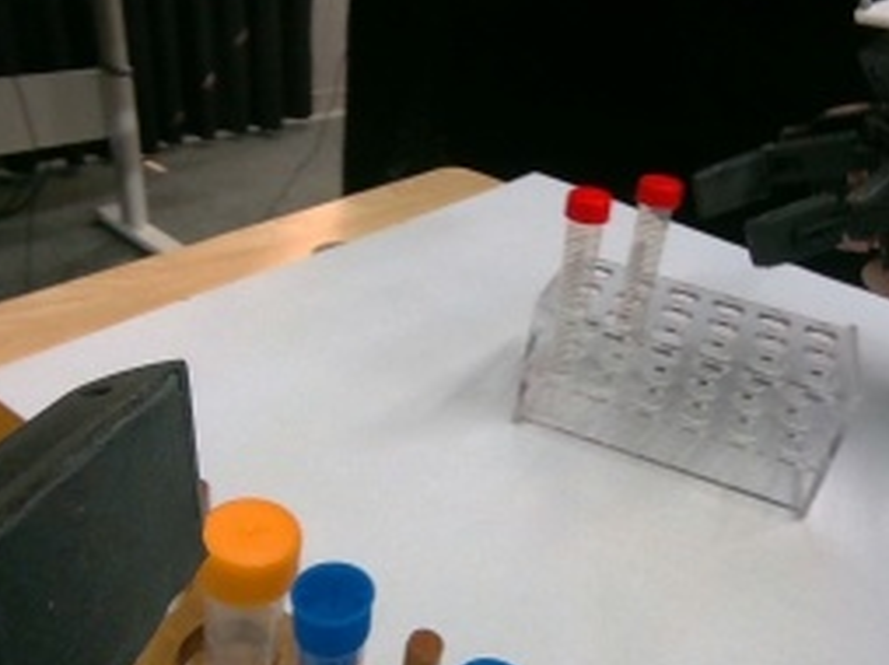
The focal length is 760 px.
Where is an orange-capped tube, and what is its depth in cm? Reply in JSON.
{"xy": [250, 530], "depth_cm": 15.5}
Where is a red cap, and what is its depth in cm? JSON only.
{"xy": [589, 201], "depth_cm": 34.5}
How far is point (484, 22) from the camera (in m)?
1.448
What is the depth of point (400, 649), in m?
0.280
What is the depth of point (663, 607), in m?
0.314
